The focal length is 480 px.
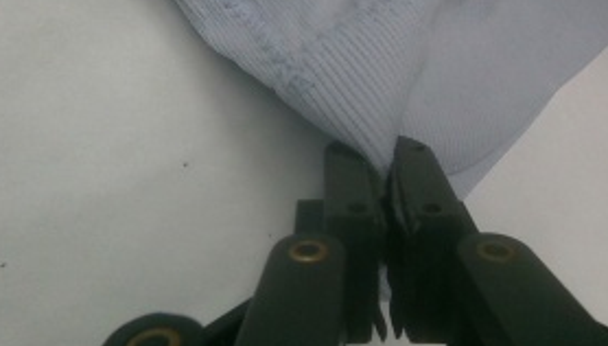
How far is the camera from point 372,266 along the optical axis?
0.080 metres

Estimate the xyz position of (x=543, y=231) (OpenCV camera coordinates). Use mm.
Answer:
(74, 18, 144)

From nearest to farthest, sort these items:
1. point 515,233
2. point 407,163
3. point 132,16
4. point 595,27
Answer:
point 407,163 → point 132,16 → point 515,233 → point 595,27

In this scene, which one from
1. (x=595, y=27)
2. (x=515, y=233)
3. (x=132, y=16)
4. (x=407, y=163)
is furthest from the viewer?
(x=595, y=27)

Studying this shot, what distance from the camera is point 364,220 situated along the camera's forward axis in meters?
0.079

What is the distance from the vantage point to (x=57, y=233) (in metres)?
0.102

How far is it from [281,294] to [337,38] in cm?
6.5

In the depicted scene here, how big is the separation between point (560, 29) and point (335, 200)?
14.3 centimetres

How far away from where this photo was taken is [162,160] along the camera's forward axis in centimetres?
11.2

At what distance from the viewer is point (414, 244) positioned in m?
0.078

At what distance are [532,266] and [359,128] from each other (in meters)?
0.044

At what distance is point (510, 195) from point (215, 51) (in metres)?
0.098

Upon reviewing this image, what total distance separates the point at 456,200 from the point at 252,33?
0.053 metres

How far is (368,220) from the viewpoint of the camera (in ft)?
0.260

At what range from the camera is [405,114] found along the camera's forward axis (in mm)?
132

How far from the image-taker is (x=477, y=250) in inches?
2.80

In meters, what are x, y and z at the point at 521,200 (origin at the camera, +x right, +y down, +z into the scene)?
(0.068, 0.008, 0.144)

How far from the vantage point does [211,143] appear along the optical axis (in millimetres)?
116

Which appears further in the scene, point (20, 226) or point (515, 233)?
point (515, 233)

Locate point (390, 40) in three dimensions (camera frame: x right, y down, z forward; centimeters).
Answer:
(2.2, -3.4, 11.8)

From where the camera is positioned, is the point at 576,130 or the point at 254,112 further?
the point at 576,130

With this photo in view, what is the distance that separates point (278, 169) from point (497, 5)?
0.351 feet

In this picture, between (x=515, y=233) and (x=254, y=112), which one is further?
(x=515, y=233)
